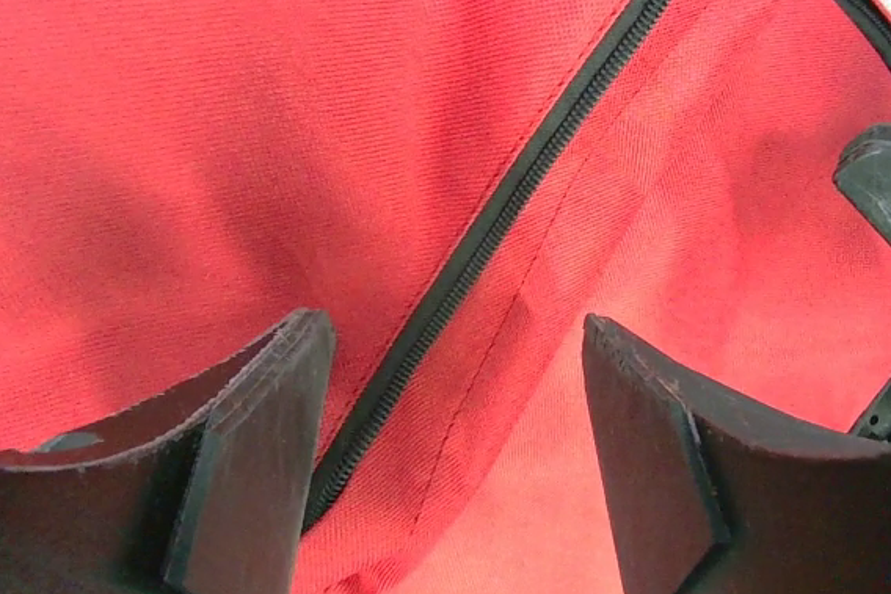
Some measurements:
### Does pushing the gripper 15 cm ahead make its fingertips undershoot the zipper located at <643, 0>? Answer yes or no.
no

### Checking alignment: is the bag located at <461, 113> over 5 cm off the gripper's pointing line? Answer yes or no.
no

### On the screen, to get to the zipper located at <643, 0>, which vertical direction does the bag located at <461, 113> need to take?
up

### Which way must the bag located at <461, 113> move to reach the zipper located at <643, 0>, left or right?
right

